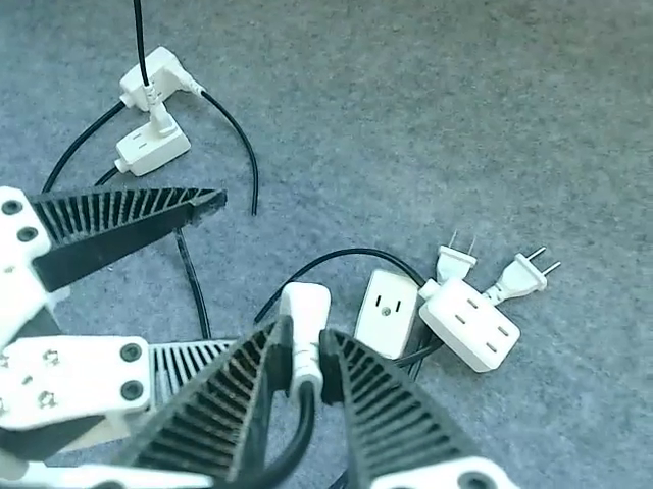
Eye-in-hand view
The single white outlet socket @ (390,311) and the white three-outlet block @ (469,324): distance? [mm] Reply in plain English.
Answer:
Roughly 43 millimeters in a straight line.
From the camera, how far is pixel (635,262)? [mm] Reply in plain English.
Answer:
Around 272 millimeters.
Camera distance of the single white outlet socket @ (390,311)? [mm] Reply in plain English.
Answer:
I'd estimate 260 millimeters.
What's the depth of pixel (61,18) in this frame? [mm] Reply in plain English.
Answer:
I'd say 415 millimeters.
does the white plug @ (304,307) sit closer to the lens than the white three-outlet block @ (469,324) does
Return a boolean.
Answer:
True
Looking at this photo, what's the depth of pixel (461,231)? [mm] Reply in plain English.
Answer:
Approximately 292 millimeters.
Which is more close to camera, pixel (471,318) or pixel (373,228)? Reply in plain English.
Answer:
Pixel (471,318) is the nearer one.
